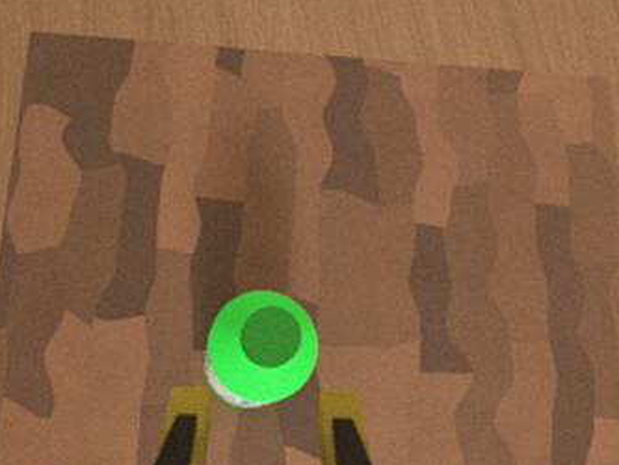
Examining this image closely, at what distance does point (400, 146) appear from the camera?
1.820 ft

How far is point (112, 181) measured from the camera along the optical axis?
51.1 centimetres

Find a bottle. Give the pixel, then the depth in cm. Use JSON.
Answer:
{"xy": [259, 348], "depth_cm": 37.3}

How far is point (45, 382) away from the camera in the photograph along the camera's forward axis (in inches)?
18.51

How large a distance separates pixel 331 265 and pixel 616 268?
20.9 cm

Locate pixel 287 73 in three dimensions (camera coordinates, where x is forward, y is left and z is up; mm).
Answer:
(555, 17, 119)

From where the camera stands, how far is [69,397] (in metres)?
0.471

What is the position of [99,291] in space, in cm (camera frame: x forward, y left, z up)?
(49.1, 14.0, -3.9)

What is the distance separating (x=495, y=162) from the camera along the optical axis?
0.564 metres

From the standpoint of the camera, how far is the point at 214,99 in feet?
1.771

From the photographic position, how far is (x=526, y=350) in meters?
0.530

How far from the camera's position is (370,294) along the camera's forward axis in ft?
1.711
